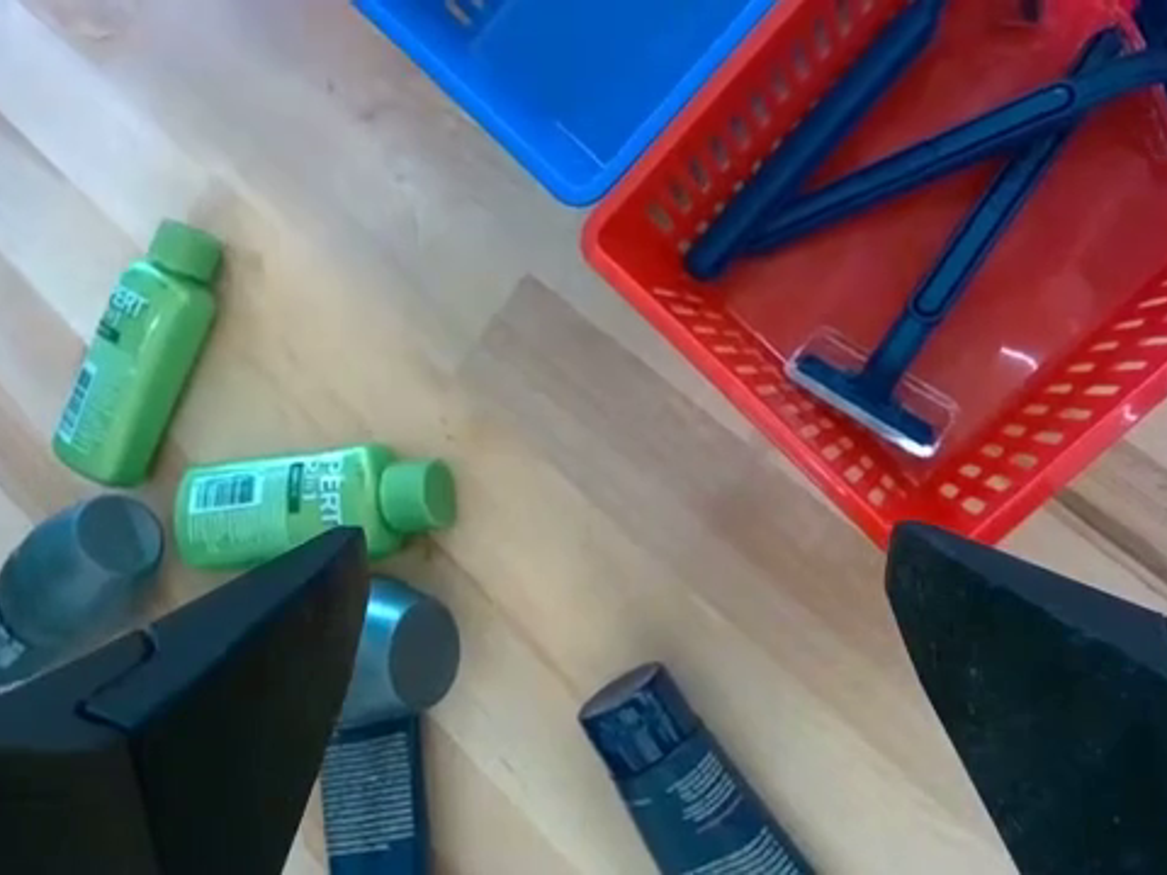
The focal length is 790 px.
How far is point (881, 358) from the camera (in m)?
0.20
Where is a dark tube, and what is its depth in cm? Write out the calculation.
Pixel: (679, 759)
Edge pixels: (639, 832), (733, 763)
Size in pixels = √((733 - 639)² + (832 - 763)²) = 117 px
Physical size ≈ 3.1 cm
Distance = focal length · physical size / size in pixels = 790 · 3.1 / 117 = 20.9 cm
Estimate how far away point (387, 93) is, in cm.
27.8
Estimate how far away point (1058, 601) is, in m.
0.08
